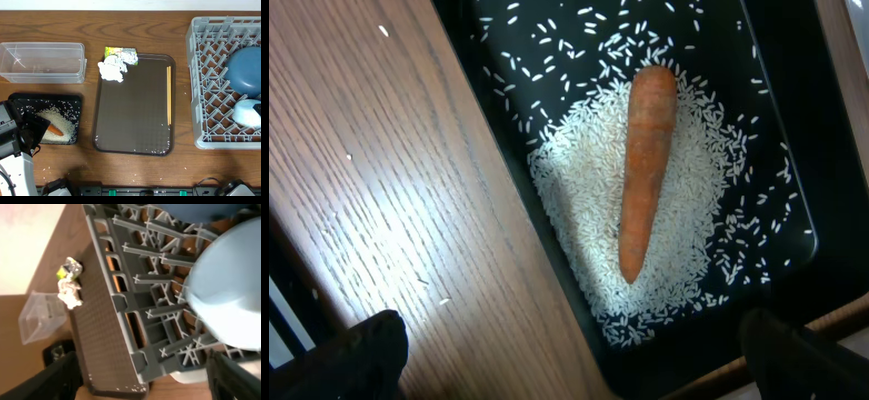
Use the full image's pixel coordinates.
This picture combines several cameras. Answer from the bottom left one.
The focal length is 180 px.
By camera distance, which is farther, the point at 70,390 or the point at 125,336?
the point at 125,336

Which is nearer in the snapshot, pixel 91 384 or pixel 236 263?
pixel 236 263

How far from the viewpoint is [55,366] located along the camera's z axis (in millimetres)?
77

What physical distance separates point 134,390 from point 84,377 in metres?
0.253

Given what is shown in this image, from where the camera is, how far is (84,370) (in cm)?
59.7

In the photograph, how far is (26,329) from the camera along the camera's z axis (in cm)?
83.6

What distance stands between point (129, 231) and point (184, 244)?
4.98 inches

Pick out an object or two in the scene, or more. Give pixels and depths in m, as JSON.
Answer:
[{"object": "small light blue bowl", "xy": [252, 285], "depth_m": 0.132}]

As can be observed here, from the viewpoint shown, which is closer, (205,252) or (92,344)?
(205,252)

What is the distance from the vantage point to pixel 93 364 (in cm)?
54.9

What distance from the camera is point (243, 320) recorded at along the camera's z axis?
0.142m

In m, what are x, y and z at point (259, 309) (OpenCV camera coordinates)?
(0.100, 0.006, 0.131)

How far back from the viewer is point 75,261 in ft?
1.757

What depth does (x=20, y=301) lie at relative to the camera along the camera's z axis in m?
1.122

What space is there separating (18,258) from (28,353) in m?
0.558

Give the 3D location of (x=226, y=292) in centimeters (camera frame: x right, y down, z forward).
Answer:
(8.4, -0.8, 15.1)

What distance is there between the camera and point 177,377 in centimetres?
28.8

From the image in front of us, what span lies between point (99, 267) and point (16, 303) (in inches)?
34.51
